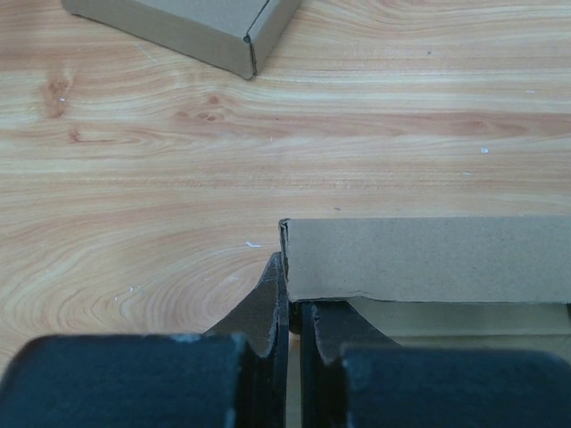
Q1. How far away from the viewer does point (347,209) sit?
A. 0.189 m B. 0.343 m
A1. A.

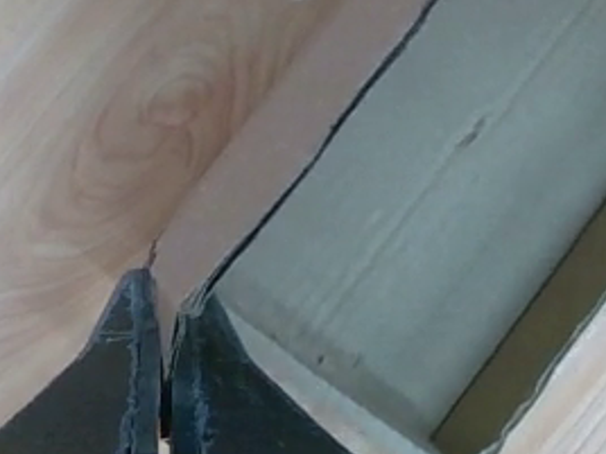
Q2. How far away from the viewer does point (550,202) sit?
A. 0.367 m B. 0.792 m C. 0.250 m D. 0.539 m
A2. C.

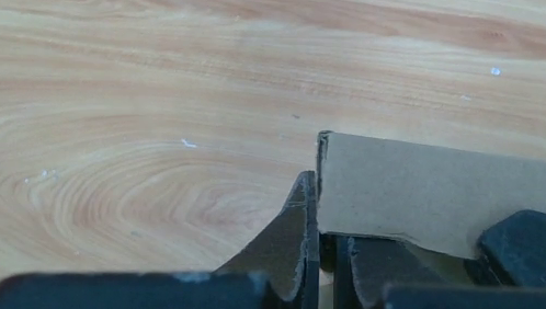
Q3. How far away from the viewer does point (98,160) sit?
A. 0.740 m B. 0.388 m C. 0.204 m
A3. C.

